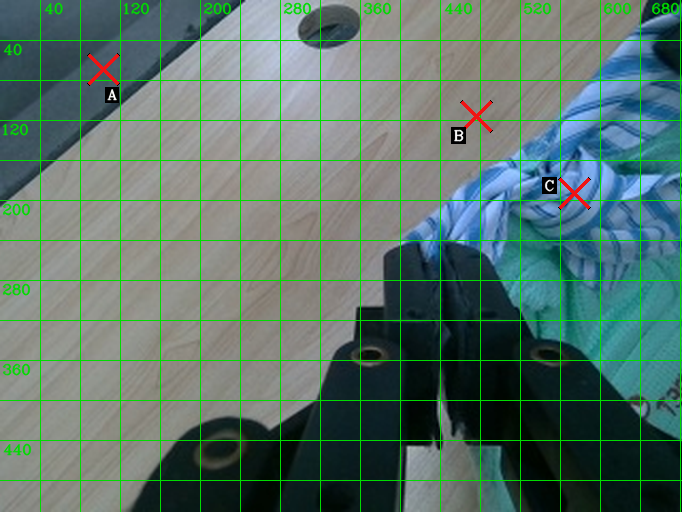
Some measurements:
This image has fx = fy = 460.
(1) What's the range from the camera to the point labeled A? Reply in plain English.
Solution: Judging by eye, the point labeled A is 1.195 m from the camera.
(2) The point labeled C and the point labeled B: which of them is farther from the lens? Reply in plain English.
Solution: Between the point labeled C and the point labeled B, the one lying at greater depth is the point labeled B.
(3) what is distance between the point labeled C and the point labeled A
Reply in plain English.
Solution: distance from the point labeled C to the point labeled A is roughly 1.345 m
